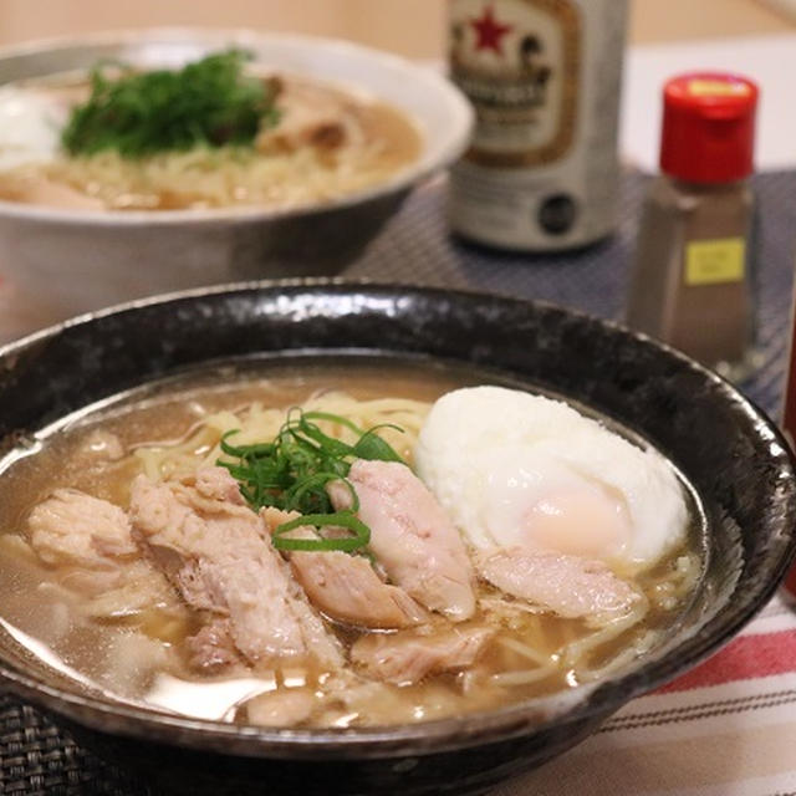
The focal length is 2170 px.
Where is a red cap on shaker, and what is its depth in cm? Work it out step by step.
Position in the image: (708, 127)
Endpoints: (702, 182), (715, 72)
Apparent size = sqrt((715 - 702)^2 + (182 - 72)^2) = 111 px
True size ≈ 3.7 cm
Distance = focal length * true size / apparent size = 2170 * 3.7 / 111 = 72.3 cm
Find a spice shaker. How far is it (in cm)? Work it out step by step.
Position in the image: (702, 224)
Endpoints: (697, 358), (709, 72)
Apparent size = sqrt((709 - 697)^2 + (358 - 72)^2) = 286 px
True size ≈ 9.9 cm
Distance = focal length * true size / apparent size = 2170 * 9.9 / 286 = 75.1 cm
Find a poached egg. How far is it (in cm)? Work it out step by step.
Position in the image: (549, 479)
Endpoints: (422, 432), (685, 529)
Apparent size = sqrt((685 - 422)^2 + (529 - 432)^2) = 280 px
True size ≈ 7.4 cm
Distance = focal length * true size / apparent size = 2170 * 7.4 / 280 = 57.4 cm
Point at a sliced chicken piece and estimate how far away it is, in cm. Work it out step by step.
Position in the image: (228, 565)
Endpoints: (143, 475), (325, 664)
Apparent size = sqrt((325 - 143)^2 + (664 - 475)^2) = 262 px
True size ≈ 6.6 cm
Distance = focal length * true size / apparent size = 2170 * 6.6 / 262 = 54.7 cm
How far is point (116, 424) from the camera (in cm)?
62.0
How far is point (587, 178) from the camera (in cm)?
86.5
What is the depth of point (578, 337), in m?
0.62
